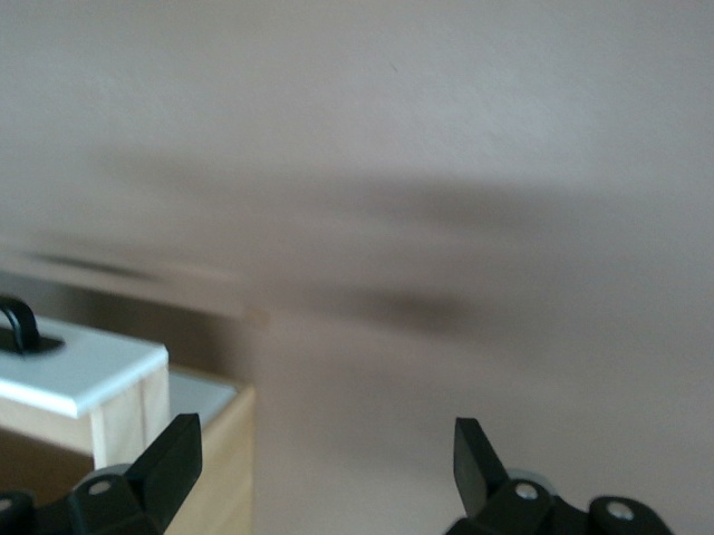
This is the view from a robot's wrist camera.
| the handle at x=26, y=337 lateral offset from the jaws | Left 21.5 centimeters |
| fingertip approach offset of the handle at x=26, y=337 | 13.0 centimeters |
